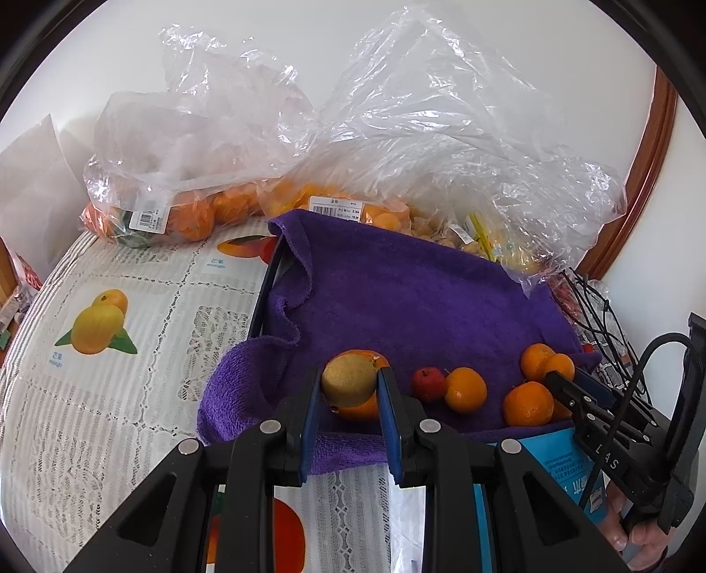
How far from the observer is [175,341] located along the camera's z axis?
16.1cm

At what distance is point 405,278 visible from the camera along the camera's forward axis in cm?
27.4

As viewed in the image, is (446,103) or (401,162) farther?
(401,162)

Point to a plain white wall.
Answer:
(324, 37)

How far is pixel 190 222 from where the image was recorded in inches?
8.43

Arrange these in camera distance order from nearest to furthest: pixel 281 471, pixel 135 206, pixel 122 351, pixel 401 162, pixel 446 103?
pixel 281 471, pixel 446 103, pixel 122 351, pixel 135 206, pixel 401 162

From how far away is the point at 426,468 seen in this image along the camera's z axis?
0.06 metres

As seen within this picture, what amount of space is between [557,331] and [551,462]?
0.21 metres

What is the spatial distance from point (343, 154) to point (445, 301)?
0.568 ft

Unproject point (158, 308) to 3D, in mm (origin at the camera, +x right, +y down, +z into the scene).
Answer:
(-147, 2, 173)

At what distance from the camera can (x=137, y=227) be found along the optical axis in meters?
0.17

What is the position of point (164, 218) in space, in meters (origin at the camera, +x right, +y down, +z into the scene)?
(-0.160, -0.077, 0.188)

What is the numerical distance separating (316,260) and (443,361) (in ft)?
0.47

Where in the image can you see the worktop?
(110, 397)

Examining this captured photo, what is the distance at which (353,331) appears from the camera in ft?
0.68

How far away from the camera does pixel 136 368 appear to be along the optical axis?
13.8cm

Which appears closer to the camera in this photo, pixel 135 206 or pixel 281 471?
pixel 281 471

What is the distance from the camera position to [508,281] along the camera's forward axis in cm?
29.9

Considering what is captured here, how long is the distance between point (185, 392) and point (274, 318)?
7.6 cm
